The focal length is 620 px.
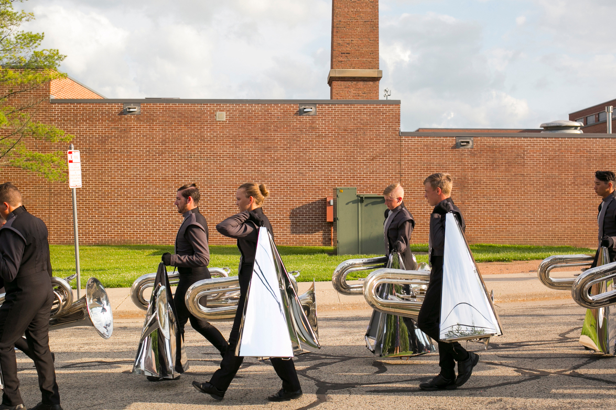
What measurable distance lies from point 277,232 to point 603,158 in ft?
38.6

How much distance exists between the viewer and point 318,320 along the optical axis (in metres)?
8.96

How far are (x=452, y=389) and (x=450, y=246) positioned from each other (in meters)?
1.26

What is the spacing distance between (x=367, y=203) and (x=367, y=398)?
13551 mm

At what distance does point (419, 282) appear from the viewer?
18.4ft

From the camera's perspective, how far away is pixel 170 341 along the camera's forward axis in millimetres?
5500

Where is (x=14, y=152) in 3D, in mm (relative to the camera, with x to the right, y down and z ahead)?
(-9062, -1618, 18954)

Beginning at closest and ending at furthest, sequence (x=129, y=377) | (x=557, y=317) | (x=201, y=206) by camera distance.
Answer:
(x=129, y=377), (x=557, y=317), (x=201, y=206)

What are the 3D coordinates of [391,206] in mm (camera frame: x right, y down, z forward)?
(900, 12, 6699)

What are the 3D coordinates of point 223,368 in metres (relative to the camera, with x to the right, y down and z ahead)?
(-0.69, 1.34, 5.02)

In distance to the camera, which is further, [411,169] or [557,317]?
[411,169]

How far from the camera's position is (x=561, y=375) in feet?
18.7

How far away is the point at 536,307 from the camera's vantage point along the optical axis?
9989mm

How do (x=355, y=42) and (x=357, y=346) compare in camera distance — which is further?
(x=355, y=42)

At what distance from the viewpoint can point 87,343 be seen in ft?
24.8

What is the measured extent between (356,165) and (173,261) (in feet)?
53.0

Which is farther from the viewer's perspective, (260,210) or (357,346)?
(357,346)

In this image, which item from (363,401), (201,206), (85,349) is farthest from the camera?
(201,206)

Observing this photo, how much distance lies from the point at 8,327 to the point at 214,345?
1821 mm

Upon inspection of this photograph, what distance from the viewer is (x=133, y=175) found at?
68.7 feet

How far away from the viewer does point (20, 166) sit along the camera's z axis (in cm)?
1844

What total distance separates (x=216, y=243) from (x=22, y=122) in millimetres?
7250

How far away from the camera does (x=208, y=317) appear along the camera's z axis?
5565 millimetres
